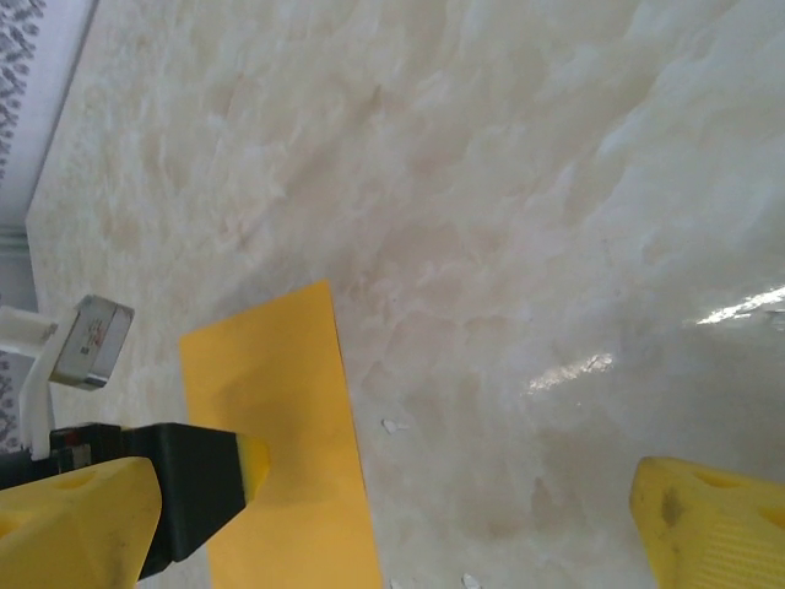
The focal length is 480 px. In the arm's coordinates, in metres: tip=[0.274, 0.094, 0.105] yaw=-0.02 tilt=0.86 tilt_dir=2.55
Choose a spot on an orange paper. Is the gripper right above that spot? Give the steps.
Orange paper: at (263, 371)
Spot straight below the gripper: (593, 398)
Error right in the image: about -0.204 m
Error up in the image: about -0.015 m (as if seen from straight overhead; perspective puts the point's pixel above the landing spot)
Image right, in the arm's axes = (cos(yaw), sin(yaw)) = (cos(-0.02), sin(-0.02)) = (1.000, -0.020)
Image up, in the arm's axes = (-sin(yaw), cos(yaw)) = (0.020, 1.000)
Move = error right * image right + error up * image up = -0.204 * (1.000, -0.020) + (-0.015) * (0.020, 1.000) = (-0.204, -0.011) m
New position = tip + move = (0.274, 0.094) + (-0.204, -0.011) = (0.070, 0.083) m
Length of the move = sqrt((-0.204)^2 + (-0.011)^2) = 0.204 m
Lined up (within 0.02 m)? 0.204 >= 0.02, so no
